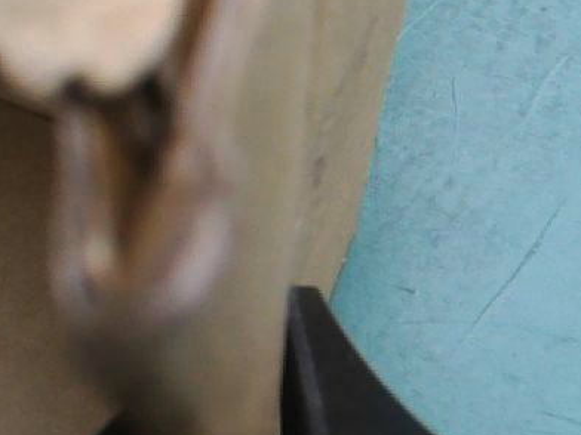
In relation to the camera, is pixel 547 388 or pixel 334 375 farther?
pixel 547 388

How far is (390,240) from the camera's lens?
225 millimetres

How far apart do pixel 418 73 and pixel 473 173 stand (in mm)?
38

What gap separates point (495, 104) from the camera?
0.773 ft

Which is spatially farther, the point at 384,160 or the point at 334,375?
the point at 384,160

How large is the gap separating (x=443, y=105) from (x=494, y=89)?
1.7 centimetres

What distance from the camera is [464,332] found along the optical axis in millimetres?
217

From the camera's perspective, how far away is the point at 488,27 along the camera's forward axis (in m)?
0.243

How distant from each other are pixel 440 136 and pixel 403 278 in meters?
0.047

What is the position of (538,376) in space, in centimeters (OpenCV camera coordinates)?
(6.8, 4.3, 21.4)

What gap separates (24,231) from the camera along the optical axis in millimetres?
210

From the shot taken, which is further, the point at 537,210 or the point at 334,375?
the point at 537,210

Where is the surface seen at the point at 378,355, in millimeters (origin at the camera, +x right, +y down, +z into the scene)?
(25, 39, 216)

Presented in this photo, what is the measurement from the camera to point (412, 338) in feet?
0.714

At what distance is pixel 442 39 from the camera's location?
0.797 ft

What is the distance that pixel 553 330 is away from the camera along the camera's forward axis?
21.7 centimetres

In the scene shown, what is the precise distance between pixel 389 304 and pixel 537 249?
0.153 feet

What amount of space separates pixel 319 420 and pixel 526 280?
152mm

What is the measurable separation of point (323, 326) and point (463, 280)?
124 mm

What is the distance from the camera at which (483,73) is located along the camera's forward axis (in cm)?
23.9

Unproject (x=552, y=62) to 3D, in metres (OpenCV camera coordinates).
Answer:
(0.084, -0.050, 0.239)
